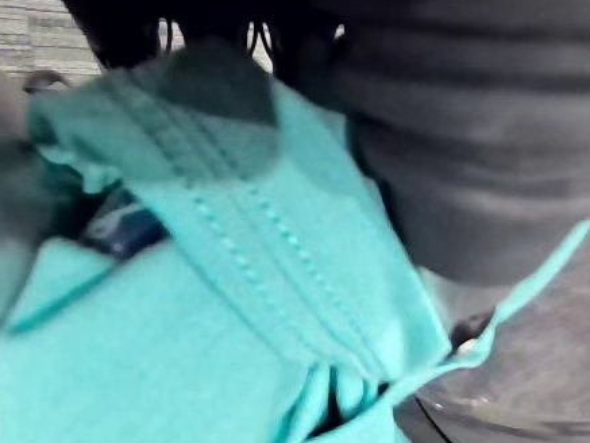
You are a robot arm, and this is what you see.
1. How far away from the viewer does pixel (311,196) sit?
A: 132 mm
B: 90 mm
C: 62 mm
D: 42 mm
C
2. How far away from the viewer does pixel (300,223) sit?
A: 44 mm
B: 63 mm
B
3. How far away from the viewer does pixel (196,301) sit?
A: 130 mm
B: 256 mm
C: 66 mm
C
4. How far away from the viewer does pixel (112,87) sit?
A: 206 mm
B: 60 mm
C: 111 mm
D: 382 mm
B
